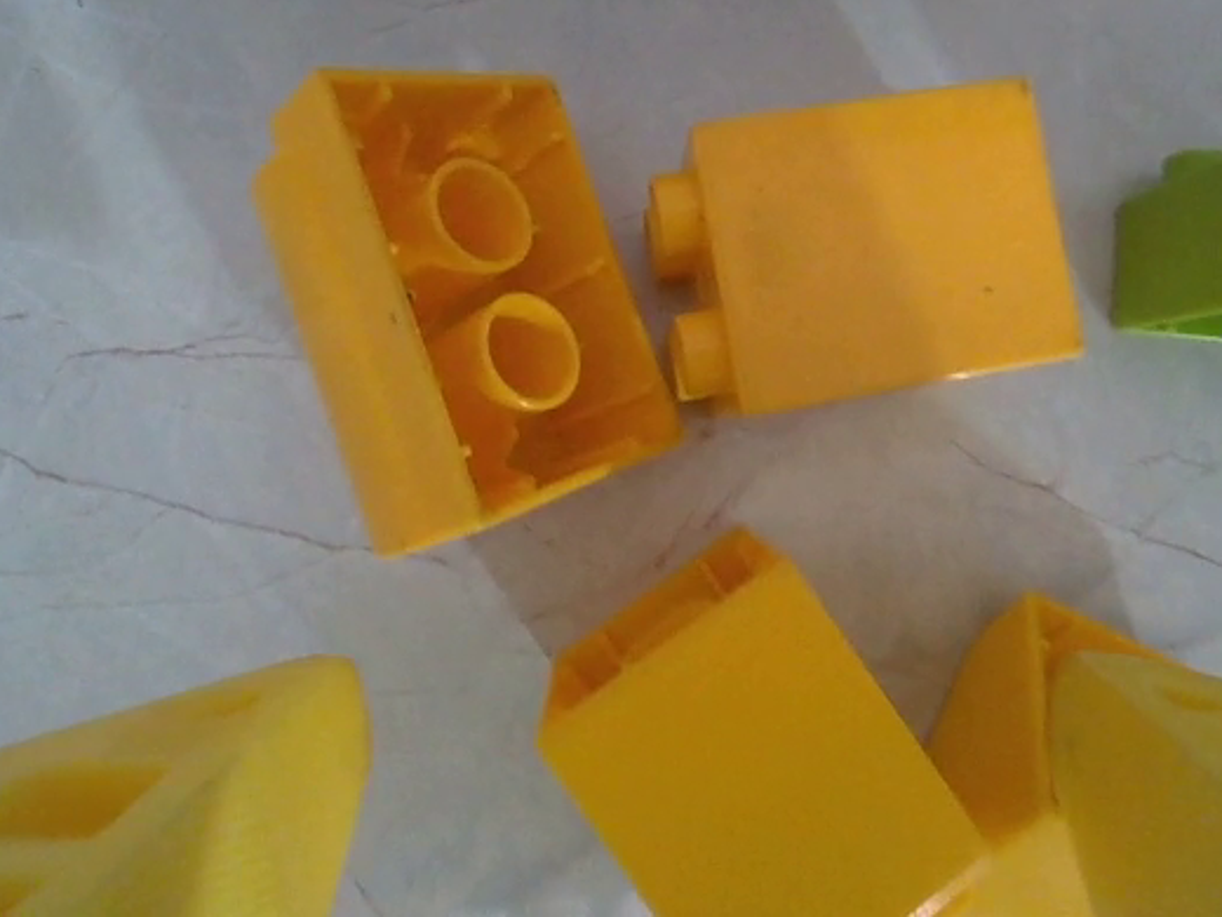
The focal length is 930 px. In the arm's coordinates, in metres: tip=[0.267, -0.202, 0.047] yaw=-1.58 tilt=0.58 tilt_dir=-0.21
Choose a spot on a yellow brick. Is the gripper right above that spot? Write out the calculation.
Yellow brick: pixel (750, 727)
Spot straight below the gripper: (706, 705)
Error right in the picture ≈ 0.005 m
Error up in the picture ≈ -0.002 m
Picture right, in the arm's axes = (cos(yaw), sin(yaw)) = (cos(-1.58), sin(-1.58)) = (-0.009, -1.000)
Picture up, in the arm's axes = (-sin(yaw), cos(yaw)) = (1.000, -0.009)
Move = error right · picture right + error up · picture up = 0.005 · (-0.009, -1.000) + (-0.002) · (1.000, -0.009) = (-0.002, -0.005) m
New position = tip + move = (0.267, -0.202) + (-0.002, -0.005) = (0.265, -0.207) m
Distance to move = √((-0.002)² + (-0.005)²) = 0.005 m
Lined up (within 0.02 m)? 0.005 < 0.02, so yes
